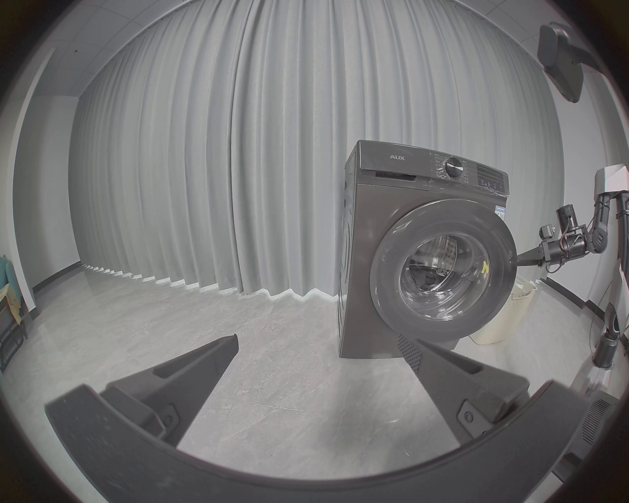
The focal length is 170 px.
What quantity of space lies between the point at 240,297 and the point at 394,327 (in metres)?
0.983

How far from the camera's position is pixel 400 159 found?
0.397 meters

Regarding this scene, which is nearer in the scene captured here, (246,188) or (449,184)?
(449,184)

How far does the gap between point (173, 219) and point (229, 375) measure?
106.7cm

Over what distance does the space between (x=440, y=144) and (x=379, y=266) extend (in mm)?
939

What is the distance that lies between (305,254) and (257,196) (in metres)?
0.455

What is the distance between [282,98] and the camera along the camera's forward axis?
77.4 centimetres

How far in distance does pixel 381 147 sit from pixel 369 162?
58 mm

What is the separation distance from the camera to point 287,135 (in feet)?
2.742

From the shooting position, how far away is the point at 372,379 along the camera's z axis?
573mm

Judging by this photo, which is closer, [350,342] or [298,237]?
[350,342]

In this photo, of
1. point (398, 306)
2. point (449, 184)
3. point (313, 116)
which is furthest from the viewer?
point (313, 116)

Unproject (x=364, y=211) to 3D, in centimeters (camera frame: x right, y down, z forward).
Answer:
(14.2, -11.3, 46.1)

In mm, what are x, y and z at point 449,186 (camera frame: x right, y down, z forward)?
(402, -192, 400)

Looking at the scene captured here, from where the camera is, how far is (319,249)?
106.4cm

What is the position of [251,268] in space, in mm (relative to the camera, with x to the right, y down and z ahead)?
(-419, 118, 1106)

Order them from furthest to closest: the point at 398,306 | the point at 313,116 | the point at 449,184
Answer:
the point at 313,116 > the point at 398,306 > the point at 449,184

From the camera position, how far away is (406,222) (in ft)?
1.484

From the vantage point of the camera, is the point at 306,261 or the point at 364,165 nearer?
the point at 364,165

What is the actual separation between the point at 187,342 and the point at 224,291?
1.677 ft

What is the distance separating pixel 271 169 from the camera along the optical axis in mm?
906

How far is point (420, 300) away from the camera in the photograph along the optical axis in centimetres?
57.3

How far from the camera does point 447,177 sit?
0.390m
